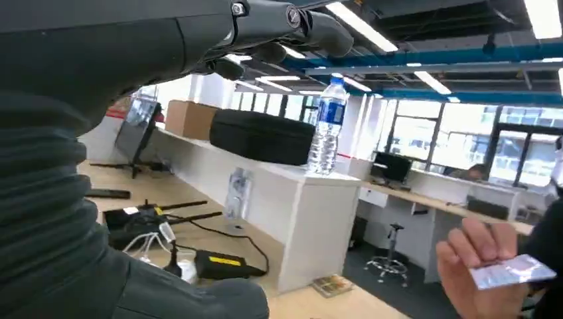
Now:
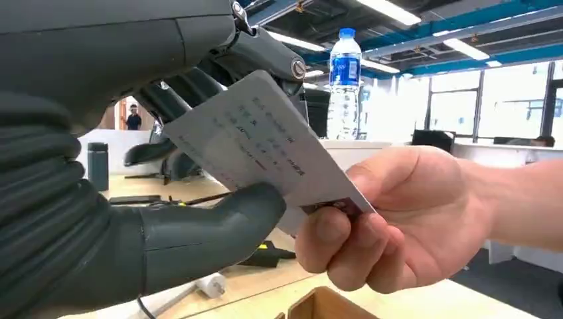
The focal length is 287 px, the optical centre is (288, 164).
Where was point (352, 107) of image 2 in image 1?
[333, 146]
